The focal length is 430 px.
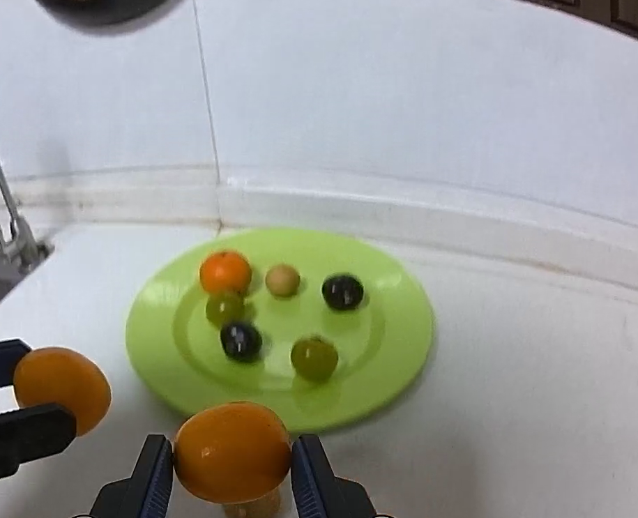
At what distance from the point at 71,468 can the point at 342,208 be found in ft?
1.06

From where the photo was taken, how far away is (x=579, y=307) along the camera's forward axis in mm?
349

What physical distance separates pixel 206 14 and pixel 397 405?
362 mm

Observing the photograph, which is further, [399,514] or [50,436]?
[399,514]

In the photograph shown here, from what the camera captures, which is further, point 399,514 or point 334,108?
point 334,108

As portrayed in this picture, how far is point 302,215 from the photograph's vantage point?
1.412 ft

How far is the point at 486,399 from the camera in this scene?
260mm

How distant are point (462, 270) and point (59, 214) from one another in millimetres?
477

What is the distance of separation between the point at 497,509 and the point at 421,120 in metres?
0.31

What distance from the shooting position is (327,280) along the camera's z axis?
0.32 m

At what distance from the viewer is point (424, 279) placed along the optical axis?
1.218ft

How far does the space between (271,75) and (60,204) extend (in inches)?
12.44

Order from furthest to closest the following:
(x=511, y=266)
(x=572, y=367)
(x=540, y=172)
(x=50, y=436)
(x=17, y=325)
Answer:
(x=511, y=266)
(x=540, y=172)
(x=17, y=325)
(x=572, y=367)
(x=50, y=436)

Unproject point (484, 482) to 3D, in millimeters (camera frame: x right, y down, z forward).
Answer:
(101, 120, 208)

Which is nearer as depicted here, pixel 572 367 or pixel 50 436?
pixel 50 436

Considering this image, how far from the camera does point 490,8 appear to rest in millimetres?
302

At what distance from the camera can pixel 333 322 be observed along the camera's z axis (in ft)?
1.03

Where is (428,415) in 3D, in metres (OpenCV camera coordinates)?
(0.071, 0.093, 0.250)

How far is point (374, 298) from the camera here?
0.33 meters

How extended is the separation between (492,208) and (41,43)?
19.98 inches

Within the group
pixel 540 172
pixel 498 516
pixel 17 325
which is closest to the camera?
pixel 498 516

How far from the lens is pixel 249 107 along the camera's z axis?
15.50 inches

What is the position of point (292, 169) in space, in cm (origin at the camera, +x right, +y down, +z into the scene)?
(-2.4, -8.9, 42.1)
